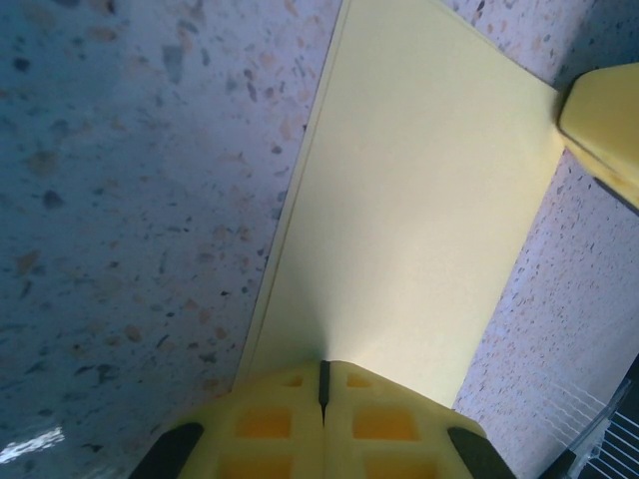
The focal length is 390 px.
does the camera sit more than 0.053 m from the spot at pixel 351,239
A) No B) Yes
B) Yes
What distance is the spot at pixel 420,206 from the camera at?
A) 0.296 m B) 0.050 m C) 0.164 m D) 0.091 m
D) 0.091 m
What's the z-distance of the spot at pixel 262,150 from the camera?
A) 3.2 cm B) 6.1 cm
B) 6.1 cm
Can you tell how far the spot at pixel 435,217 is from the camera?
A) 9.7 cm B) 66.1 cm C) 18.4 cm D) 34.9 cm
A) 9.7 cm
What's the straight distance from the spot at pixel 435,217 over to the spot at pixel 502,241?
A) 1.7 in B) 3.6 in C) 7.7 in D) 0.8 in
A) 1.7 in
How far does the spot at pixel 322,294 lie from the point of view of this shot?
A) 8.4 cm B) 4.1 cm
A) 8.4 cm
